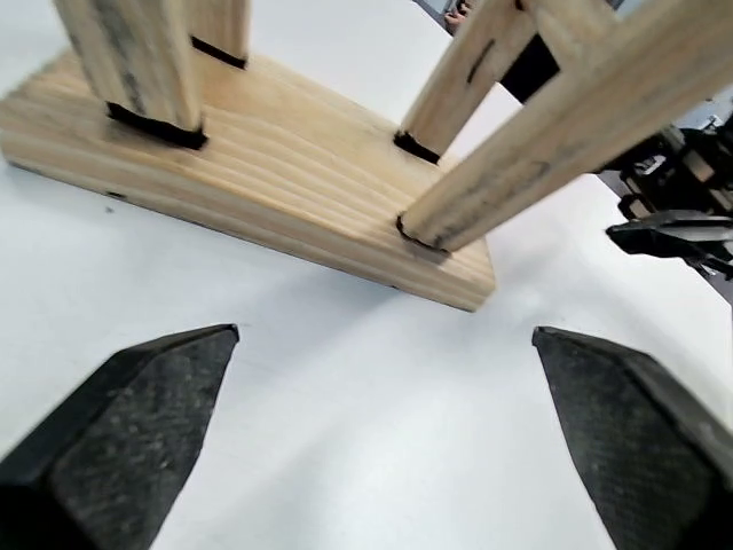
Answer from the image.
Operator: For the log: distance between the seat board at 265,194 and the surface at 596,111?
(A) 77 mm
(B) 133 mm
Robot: (B) 133 mm
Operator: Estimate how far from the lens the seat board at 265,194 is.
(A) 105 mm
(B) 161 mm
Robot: (B) 161 mm
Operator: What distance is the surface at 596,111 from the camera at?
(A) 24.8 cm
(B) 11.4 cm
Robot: (B) 11.4 cm
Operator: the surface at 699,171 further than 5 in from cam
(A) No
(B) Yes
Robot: (B) Yes
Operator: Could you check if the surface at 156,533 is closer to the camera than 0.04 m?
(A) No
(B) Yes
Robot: (A) No
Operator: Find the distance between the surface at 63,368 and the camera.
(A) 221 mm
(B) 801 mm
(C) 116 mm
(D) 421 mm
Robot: (C) 116 mm
